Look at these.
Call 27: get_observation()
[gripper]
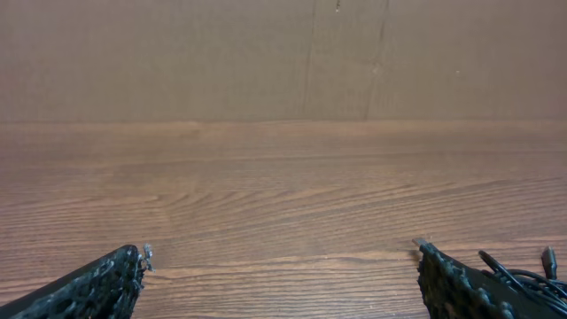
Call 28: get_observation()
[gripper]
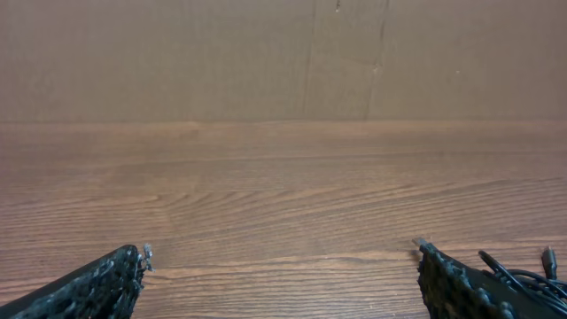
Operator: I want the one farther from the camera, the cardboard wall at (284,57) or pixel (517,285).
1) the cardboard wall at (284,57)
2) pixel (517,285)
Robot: 1
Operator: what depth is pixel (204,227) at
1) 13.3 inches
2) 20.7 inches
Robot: 1
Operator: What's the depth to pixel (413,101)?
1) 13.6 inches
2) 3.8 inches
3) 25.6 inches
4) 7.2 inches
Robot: 3
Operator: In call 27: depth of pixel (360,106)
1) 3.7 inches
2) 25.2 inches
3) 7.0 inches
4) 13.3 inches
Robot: 2
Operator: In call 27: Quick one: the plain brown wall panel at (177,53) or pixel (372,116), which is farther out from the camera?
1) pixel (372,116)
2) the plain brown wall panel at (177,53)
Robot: 1
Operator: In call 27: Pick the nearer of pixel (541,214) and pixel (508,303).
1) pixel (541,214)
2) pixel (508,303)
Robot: 2
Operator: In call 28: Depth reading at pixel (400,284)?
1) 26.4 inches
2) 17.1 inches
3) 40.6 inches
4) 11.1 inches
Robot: 4
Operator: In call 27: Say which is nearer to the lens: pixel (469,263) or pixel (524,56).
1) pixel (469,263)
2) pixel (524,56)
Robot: 1
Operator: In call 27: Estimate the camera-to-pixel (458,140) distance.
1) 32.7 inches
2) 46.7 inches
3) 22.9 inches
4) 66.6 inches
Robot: 3
